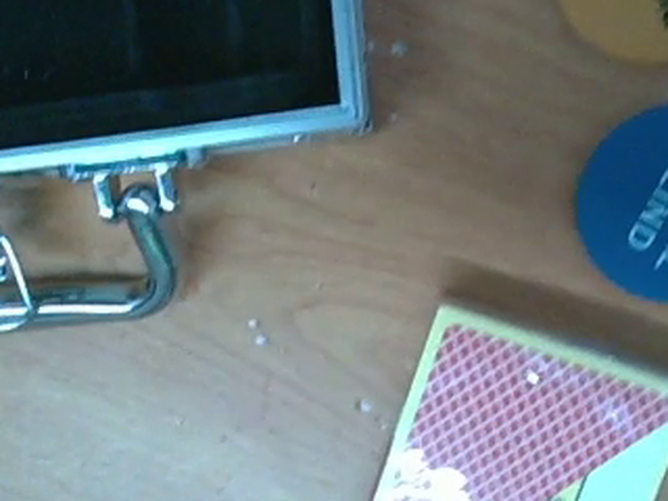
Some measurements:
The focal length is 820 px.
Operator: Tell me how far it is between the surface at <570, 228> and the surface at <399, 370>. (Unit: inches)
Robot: 2.3 inches
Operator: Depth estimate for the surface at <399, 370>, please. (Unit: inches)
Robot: 8.5 inches
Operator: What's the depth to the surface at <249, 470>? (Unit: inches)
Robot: 8.7 inches
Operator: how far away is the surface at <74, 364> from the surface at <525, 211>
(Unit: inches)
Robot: 5.1 inches
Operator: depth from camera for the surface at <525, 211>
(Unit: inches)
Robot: 8.2 inches
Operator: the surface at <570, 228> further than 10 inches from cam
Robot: nope
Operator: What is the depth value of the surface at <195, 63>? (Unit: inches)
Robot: 7.9 inches
